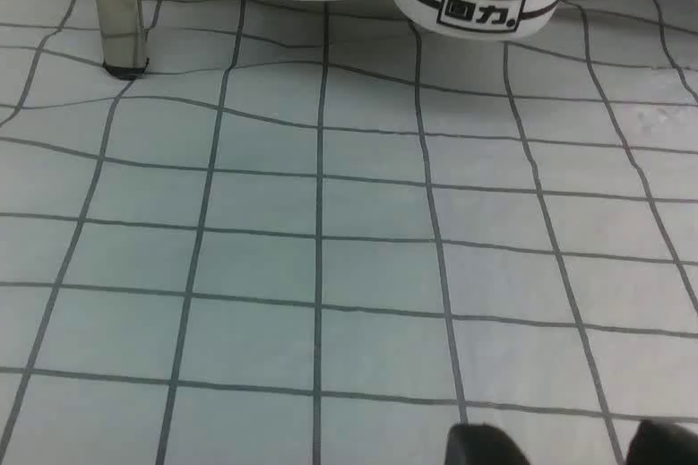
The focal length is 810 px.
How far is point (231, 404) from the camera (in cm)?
26.6
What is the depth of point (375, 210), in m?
0.341
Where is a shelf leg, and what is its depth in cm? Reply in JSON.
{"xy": [120, 16], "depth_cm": 38.9}
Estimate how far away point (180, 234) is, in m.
0.325
